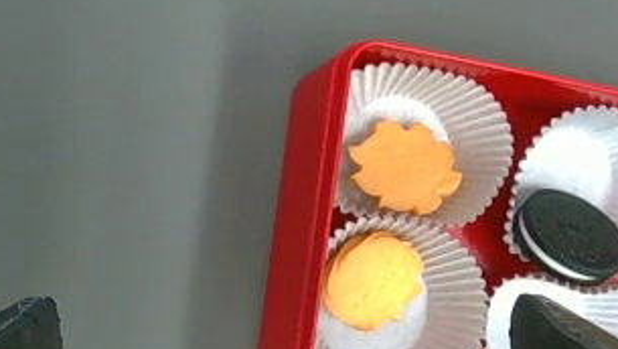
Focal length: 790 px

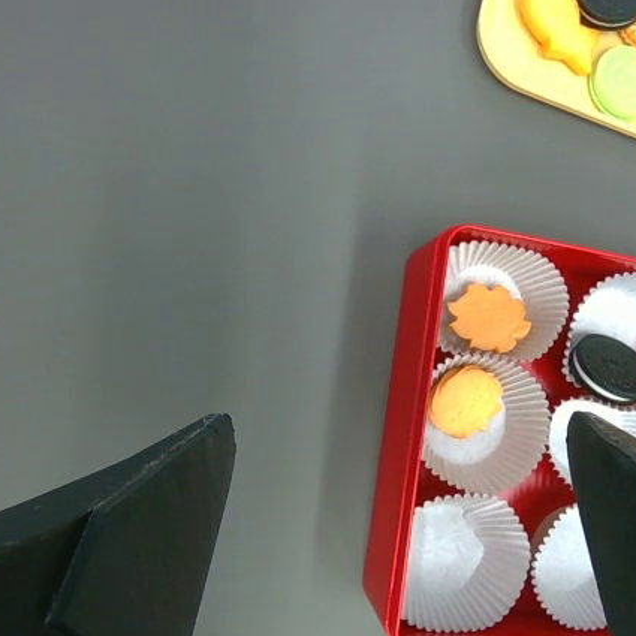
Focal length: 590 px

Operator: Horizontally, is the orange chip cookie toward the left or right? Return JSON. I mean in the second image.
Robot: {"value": "right"}
